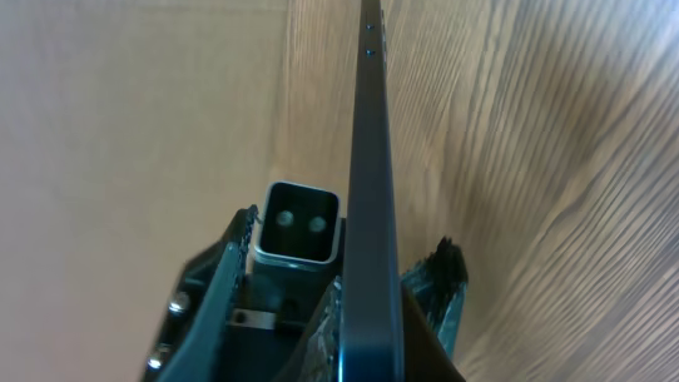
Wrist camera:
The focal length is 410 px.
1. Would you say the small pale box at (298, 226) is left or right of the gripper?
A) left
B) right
A
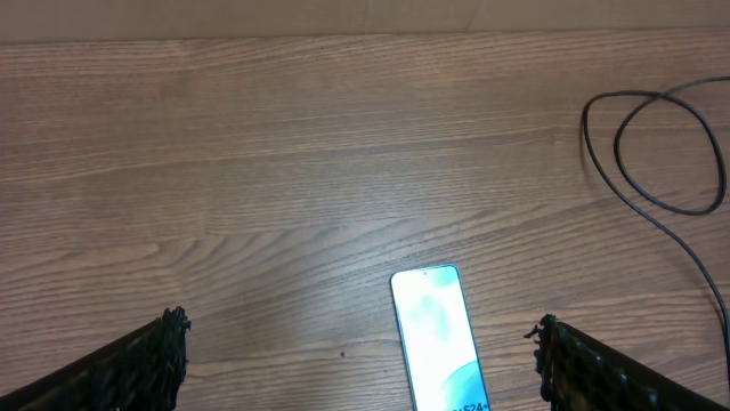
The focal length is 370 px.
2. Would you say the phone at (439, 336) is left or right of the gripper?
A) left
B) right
B
